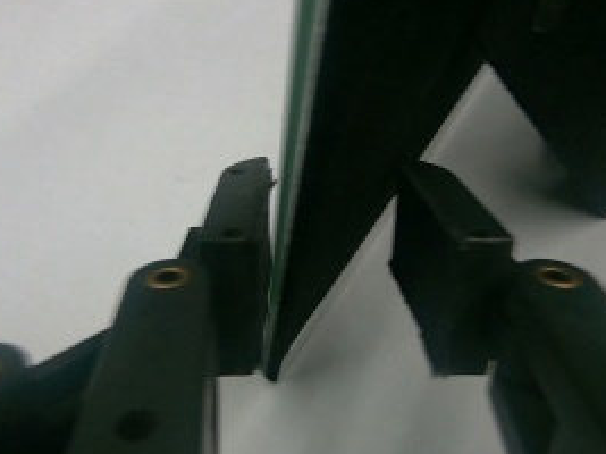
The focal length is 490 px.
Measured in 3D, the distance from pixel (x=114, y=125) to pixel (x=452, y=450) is 0.172 m.
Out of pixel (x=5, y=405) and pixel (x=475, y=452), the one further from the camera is pixel (x=475, y=452).
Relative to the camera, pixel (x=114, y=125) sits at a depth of 0.203 m.
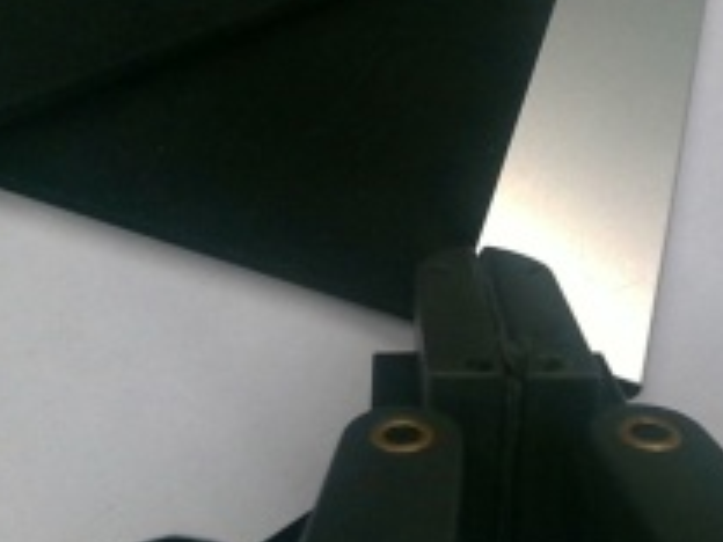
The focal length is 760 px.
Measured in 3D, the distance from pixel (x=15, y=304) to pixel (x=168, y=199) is 0.027 m.
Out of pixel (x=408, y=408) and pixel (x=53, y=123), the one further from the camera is pixel (x=53, y=123).
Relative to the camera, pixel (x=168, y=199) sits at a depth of 0.124 m.
